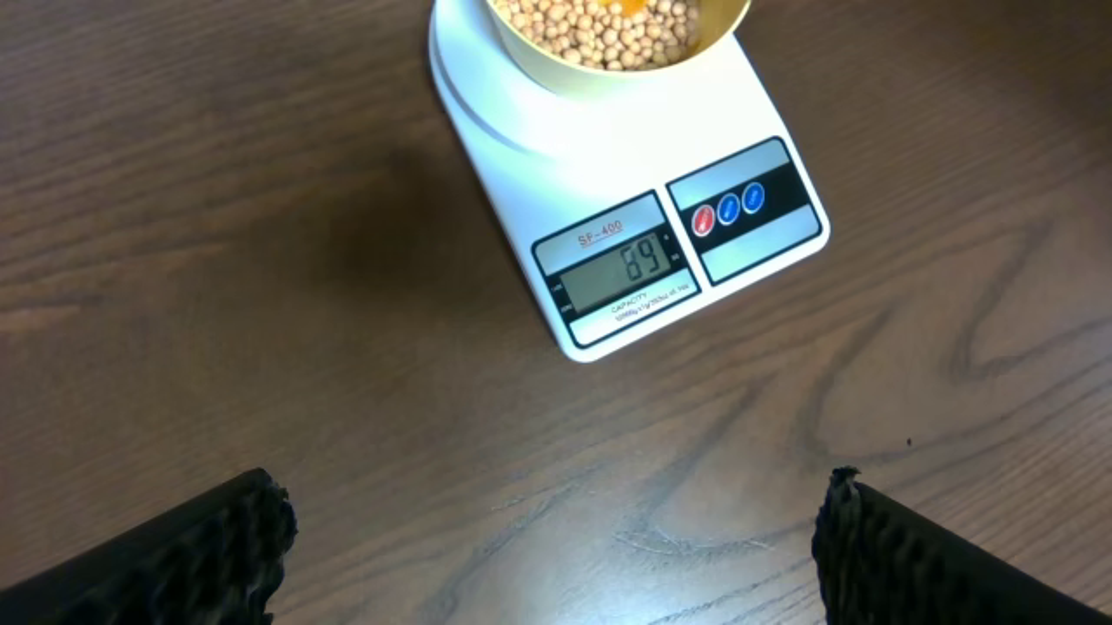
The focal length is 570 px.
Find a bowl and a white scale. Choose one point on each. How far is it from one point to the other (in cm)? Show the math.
Bowl: at (577, 80), depth ~ 22.2 cm
White scale: at (647, 183), depth ~ 27.3 cm
Difference in the image plane ~ 4.5 cm
Depth difference = 27.3 - 22.2 = 5.1 cm
Distance = sqrt(difference in the image plane**2 + depth difference**2) = sqrt(4.5**2 + 5.1**2) = 6.8 cm
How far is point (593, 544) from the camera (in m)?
0.265
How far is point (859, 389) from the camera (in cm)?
28.8
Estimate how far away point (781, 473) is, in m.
0.278
